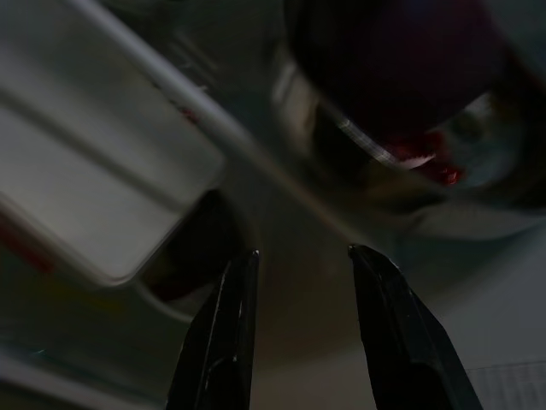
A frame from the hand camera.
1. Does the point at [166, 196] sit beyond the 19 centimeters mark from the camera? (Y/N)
Y
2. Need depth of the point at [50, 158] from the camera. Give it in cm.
19.5
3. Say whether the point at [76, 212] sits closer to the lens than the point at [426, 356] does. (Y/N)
N
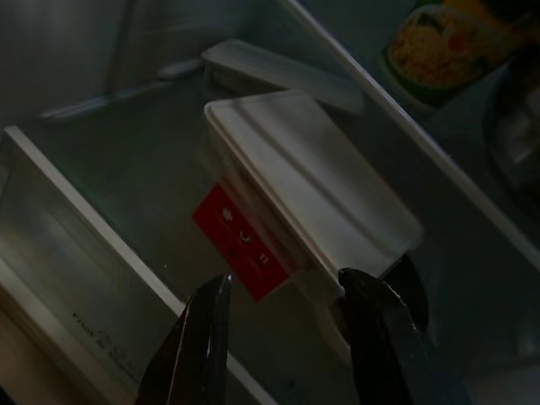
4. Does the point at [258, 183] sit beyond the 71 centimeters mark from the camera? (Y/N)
N
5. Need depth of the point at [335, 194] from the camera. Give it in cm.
35.1
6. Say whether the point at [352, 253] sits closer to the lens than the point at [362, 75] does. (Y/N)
N
